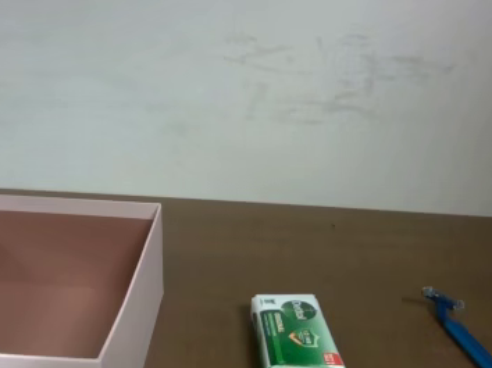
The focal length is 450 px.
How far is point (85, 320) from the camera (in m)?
0.39
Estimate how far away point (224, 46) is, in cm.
53.6
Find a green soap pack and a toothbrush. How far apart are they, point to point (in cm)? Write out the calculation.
Green soap pack: at (302, 360), depth ≈ 31.5 cm
Toothbrush: at (446, 304), depth ≈ 40.6 cm
Offset in the image plane ≈ 15.5 cm
Depth offset = 40.6 - 31.5 = 9.1 cm
Distance = sqrt(offset in the image plane^2 + depth offset^2) = sqrt(15.5^2 + 9.1^2) = 18.0 cm
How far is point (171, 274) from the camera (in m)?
0.46
